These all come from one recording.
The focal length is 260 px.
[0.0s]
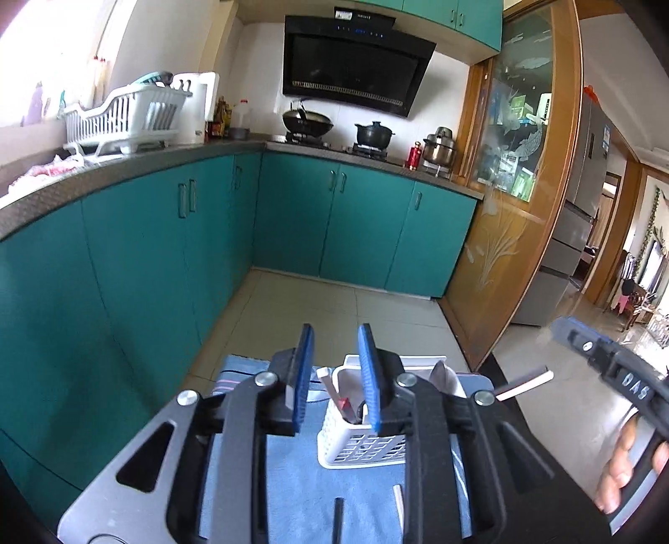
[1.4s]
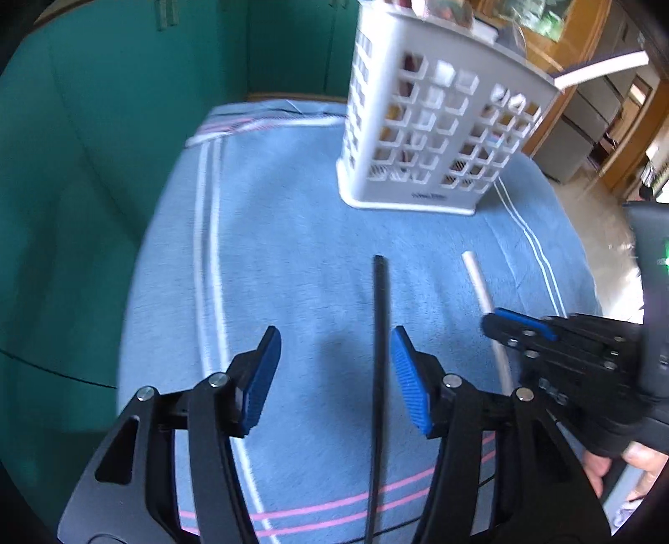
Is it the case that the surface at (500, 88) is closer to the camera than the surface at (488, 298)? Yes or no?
yes
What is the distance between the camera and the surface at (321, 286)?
roughly 17.4 cm
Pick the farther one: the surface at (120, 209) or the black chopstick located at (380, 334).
the surface at (120, 209)
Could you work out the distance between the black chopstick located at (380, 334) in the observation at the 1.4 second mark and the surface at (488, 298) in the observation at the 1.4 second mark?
roughly 10.3 cm
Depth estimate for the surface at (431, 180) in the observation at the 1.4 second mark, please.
roughly 18.8 cm
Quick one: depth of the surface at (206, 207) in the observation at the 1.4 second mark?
roughly 19.0 cm
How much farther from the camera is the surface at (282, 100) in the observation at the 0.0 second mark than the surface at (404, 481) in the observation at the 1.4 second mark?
143.4 cm
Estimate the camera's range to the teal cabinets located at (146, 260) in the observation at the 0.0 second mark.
roughly 50.4 cm
